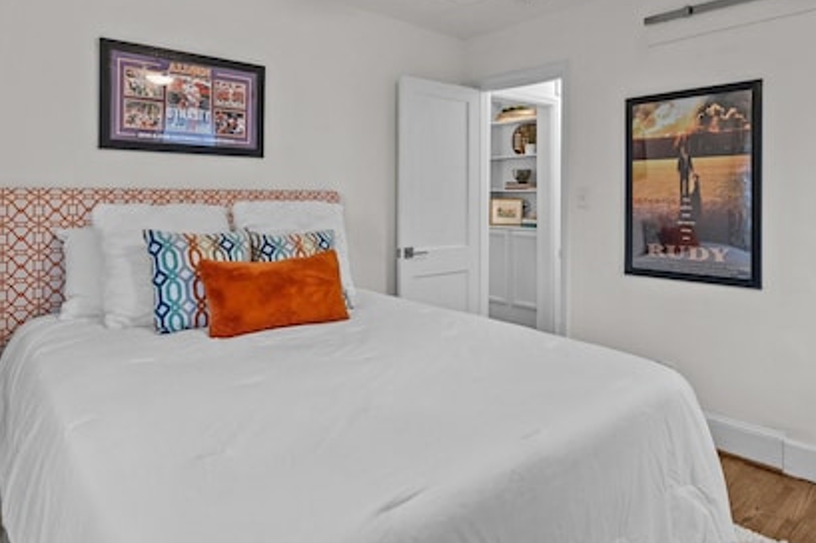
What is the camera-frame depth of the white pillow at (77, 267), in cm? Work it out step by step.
Edges: (79, 227), (83, 318)
Real size across the view ≈ 38.8 cm
Size in the image = √((83 - 79)² + (318 - 227)²) = 91 px
Focal length ≈ 560 px
Depth = focal length × real size / size in the image = 560 × 38.8 / 91 = 238.8 cm
